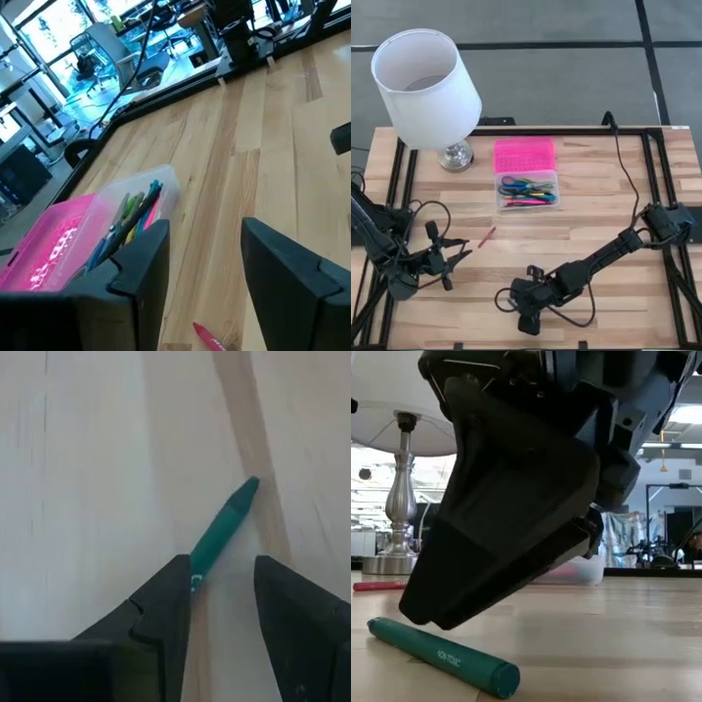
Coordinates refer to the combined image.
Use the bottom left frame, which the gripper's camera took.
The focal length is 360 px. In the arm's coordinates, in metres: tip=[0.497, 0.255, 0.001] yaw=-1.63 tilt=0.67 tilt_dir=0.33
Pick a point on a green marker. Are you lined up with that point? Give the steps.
Green marker: pixel (220, 532)
Spot straight below the gripper: (228, 570)
Error right in the image ≈ -0.001 m
Error up in the image ≈ 0.012 m
Image right, in the arm's axes = (cos(yaw), sin(yaw)) = (cos(-1.63), sin(-1.63)) = (-0.059, -0.998)
Image up, in the arm's axes = (-sin(yaw), cos(yaw)) = (0.998, -0.059)
Move = error right × image right + error up × image up = -0.001 × (-0.059, -0.998) + 0.012 × (0.998, -0.059) = (0.012, 0.000) m
Goal = tip + move = (0.497, 0.255) + (0.012, 0.000) = (0.509, 0.255) m
Distance to move = √(0.012² + 0.000²) = 0.012 m
Lined up (within 0.02 m)? 0.012 < 0.02, so yes
